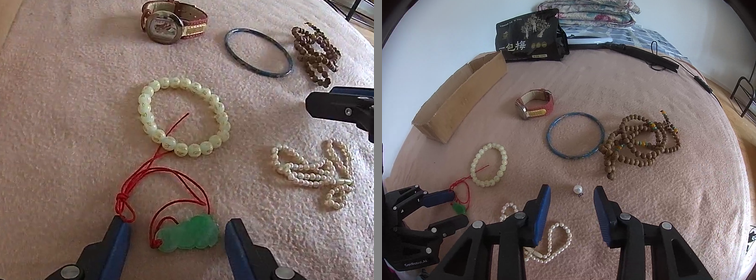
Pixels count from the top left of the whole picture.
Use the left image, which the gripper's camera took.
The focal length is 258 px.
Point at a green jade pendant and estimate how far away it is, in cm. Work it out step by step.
Pixel: (189, 234)
Edges: (159, 240), (218, 228)
Apparent size = sqrt((218 - 159)^2 + (240 - 228)^2) = 60 px
Actual size: about 3.0 cm
Depth = focal length * actual size / apparent size = 258 * 3.0 / 60 = 12.9 cm
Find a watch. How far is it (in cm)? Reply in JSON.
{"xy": [169, 21], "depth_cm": 19.1}
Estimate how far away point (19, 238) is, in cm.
10.5
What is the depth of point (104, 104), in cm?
15.6
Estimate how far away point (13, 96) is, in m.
0.148
